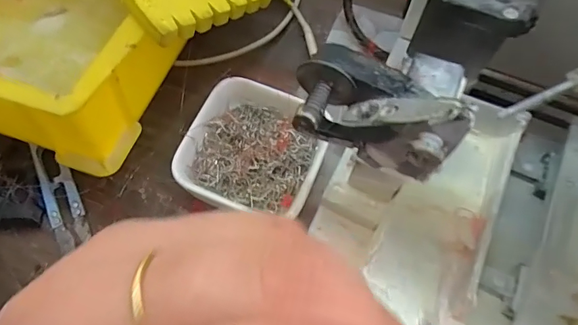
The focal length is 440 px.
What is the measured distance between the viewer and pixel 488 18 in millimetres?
206

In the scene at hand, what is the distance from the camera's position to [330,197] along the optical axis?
0.826 feet

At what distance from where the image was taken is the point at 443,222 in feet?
0.827

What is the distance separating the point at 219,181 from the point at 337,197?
0.074m

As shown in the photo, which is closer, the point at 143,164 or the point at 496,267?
the point at 496,267

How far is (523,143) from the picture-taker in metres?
0.276

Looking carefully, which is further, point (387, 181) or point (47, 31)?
point (47, 31)

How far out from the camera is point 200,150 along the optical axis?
0.276 metres

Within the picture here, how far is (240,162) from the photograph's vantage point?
0.271m

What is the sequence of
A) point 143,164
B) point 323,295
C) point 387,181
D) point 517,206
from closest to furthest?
1. point 323,295
2. point 387,181
3. point 517,206
4. point 143,164

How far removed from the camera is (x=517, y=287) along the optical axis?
0.769ft

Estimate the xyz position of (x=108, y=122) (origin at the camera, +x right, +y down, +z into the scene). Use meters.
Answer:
(-0.105, -0.024, 0.248)

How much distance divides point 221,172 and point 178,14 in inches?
3.86

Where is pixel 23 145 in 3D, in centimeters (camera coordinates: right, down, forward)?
(-17.9, -1.2, 28.3)

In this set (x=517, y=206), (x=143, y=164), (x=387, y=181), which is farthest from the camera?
(x=143, y=164)

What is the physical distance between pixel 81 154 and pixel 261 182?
108mm

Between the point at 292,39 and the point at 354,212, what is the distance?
156 millimetres

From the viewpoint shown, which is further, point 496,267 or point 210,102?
point 210,102

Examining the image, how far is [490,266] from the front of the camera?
0.801 ft

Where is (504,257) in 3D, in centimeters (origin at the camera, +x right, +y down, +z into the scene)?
(11.6, 5.1, 24.6)

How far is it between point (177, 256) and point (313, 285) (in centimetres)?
2.7

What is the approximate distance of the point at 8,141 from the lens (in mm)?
279
